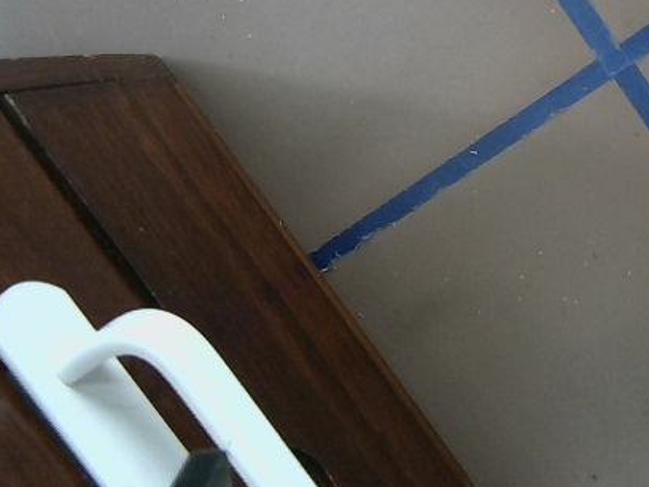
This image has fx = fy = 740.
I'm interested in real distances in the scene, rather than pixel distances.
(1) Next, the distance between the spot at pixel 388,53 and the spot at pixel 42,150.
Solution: Roughly 146 mm in a straight line.
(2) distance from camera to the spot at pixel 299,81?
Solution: The spot at pixel 299,81 sits about 326 mm away.
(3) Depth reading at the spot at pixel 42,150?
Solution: The spot at pixel 42,150 sits about 237 mm away.
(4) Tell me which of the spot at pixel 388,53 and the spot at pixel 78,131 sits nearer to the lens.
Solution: Pretty sure it's the spot at pixel 78,131.
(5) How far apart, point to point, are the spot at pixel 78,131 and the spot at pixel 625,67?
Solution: Just about 208 mm.
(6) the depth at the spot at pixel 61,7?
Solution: The spot at pixel 61,7 sits about 351 mm away.
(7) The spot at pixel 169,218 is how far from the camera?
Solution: 271 mm or so.
